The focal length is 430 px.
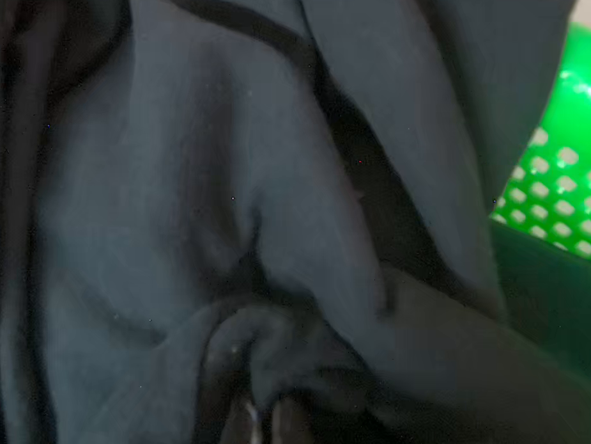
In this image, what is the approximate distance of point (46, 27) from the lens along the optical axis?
0.110m

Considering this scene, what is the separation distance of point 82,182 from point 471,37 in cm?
9.6

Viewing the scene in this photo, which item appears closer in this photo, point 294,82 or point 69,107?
point 294,82

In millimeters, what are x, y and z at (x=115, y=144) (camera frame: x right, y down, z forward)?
(-44, -18, 102)

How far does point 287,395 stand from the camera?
0.081 metres

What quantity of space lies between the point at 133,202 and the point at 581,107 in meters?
0.100

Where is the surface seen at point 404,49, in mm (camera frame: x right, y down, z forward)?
(23, -35, 90)

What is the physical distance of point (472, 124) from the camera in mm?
99

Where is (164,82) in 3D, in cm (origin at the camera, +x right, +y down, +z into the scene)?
(-3.0, -3.0, 9.2)

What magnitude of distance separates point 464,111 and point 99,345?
96 millimetres

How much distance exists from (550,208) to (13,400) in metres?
0.144

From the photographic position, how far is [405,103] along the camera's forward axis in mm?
93

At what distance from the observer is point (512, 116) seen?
0.318ft

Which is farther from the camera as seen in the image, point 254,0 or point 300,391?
point 254,0

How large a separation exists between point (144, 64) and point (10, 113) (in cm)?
3.7

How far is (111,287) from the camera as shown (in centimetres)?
9.8

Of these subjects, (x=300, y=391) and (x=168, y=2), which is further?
(x=168, y=2)

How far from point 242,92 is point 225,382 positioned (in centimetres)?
5.5

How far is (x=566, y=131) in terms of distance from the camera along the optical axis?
100 mm

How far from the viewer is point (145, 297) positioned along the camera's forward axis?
94 mm

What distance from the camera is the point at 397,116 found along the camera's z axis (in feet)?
0.313
